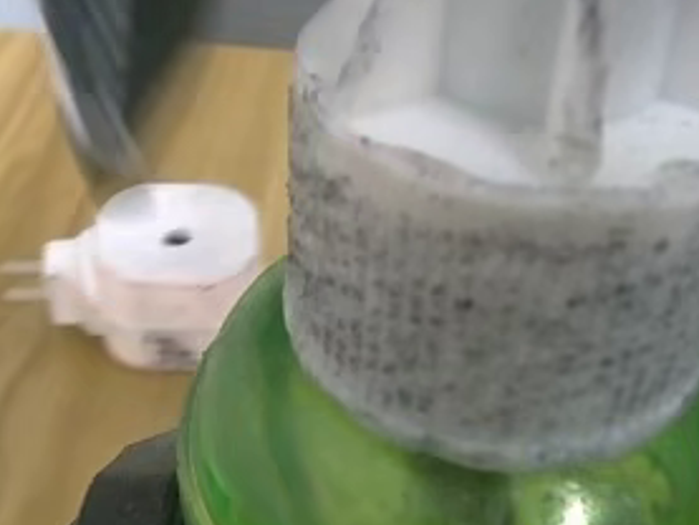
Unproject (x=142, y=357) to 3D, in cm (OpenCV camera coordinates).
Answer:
(-7.1, 3.2, 34.1)

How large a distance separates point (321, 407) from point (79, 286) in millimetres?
300

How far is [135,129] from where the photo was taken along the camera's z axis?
0.244ft

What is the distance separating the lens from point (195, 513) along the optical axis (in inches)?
2.63

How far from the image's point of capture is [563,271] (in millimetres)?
51

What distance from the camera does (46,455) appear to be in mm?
307

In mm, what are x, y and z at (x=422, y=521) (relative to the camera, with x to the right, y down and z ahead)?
(4, 15, 57)

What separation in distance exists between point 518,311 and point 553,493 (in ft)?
0.042

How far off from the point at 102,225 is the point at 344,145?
1.016 ft

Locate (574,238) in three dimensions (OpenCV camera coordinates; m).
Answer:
(0.011, -0.001, 0.050)

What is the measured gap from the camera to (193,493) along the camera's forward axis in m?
0.067

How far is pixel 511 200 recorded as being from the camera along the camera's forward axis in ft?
0.163

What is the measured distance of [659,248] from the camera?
0.051m

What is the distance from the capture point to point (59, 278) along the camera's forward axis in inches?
13.61

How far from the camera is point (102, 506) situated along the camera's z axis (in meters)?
0.072

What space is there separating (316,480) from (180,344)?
285mm
